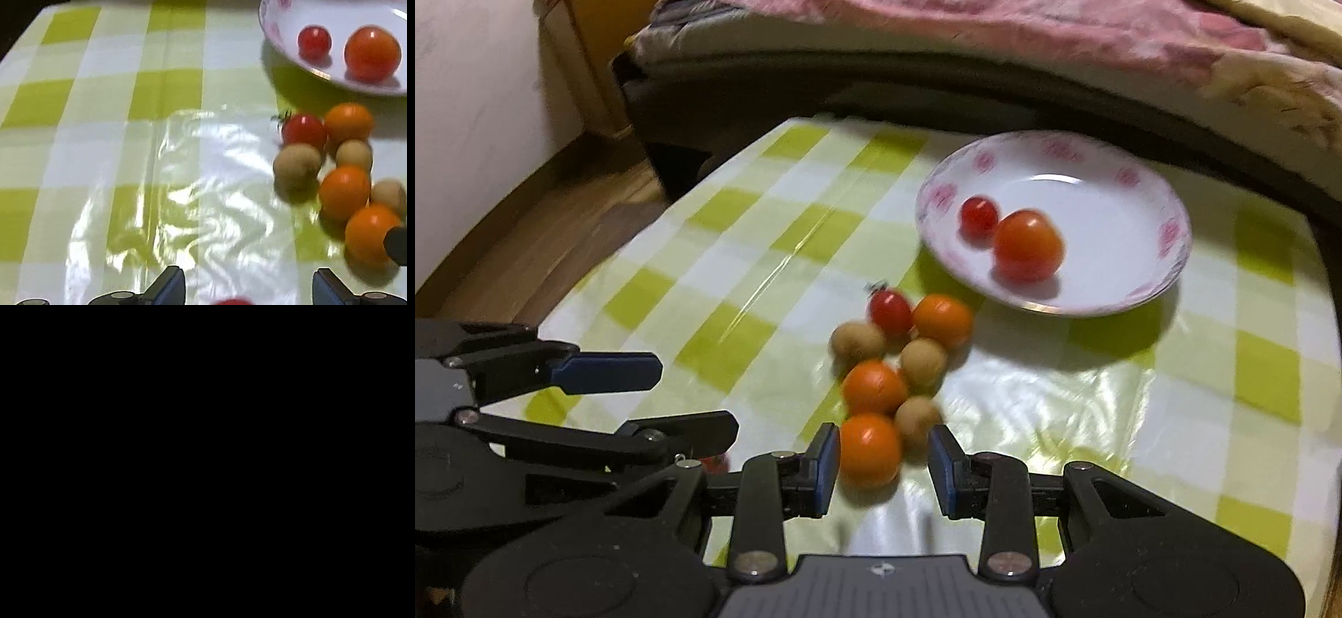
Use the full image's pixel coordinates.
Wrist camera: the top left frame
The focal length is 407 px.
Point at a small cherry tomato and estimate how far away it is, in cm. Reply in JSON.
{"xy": [314, 43], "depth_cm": 29.2}
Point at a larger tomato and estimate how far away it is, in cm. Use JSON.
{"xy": [372, 53], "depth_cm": 26.7}
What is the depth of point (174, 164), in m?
0.256
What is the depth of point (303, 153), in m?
0.235
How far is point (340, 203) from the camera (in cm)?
21.9
